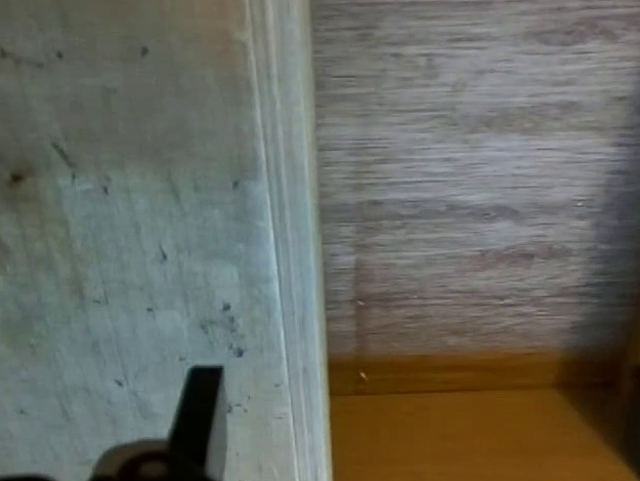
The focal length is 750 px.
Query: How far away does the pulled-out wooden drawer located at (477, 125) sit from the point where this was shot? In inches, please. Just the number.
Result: 13.7
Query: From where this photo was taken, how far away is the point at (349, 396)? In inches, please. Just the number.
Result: 18.2
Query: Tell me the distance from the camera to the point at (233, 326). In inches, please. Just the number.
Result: 10.5
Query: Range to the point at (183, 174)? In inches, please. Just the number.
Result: 8.8
